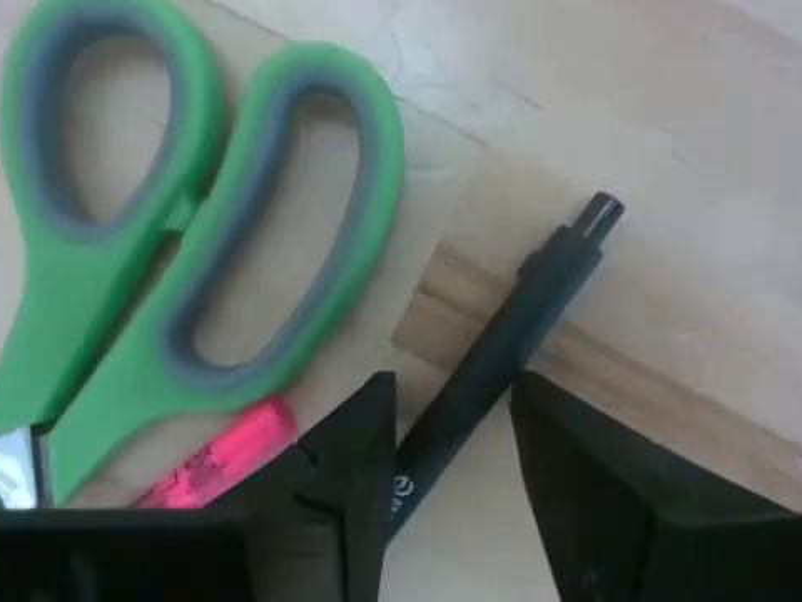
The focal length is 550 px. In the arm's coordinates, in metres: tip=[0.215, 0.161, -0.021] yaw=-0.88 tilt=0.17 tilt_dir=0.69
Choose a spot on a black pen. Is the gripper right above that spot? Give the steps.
Black pen: at (513, 341)
Where the gripper would land: (458, 396)
Error right in the image ≈ 0.009 m
Error up in the image ≈ 0.015 m
Image right, in the arm's axes = (cos(yaw), sin(yaw)) = (cos(-0.88), sin(-0.88)) = (0.637, -0.771)
Image up, in the arm's axes = (-sin(yaw), cos(yaw)) = (0.771, 0.637)
Move = error right × image right + error up × image up = 0.009 × (0.637, -0.771) + 0.015 × (0.771, 0.637) = (0.017, 0.003) m
Goal = tip + move = (0.215, 0.161) + (0.017, 0.003) = (0.232, 0.164) m
Length of the move = √(0.017² + 0.003²) = 0.017 m
Lined up (within 0.02 m)? 0.017 < 0.02, so yes
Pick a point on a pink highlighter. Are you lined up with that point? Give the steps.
Pink highlighter: at (213, 474)
Where the gripper would land: (458, 396)
Error right in the image ≈ -0.046 m
Error up in the image ≈ -0.012 m
Image right, in the arm's axes = (cos(yaw), sin(yaw)) = (cos(-0.88), sin(-0.88)) = (0.637, -0.771)
Image up, in the arm's axes = (-sin(yaw), cos(yaw)) = (0.771, 0.637)
Move = error right × image right + error up × image up = -0.046 × (0.637, -0.771) + (-0.012) × (0.771, 0.637) = (-0.039, 0.028) m
Goal = tip + move = (0.215, 0.161) + (-0.039, 0.028) = (0.176, 0.189) m
Length of the move = √((-0.039)² + 0.028²) = 0.048 m
Lined up (within 0.02 m)? 0.048 ≥ 0.02, so no
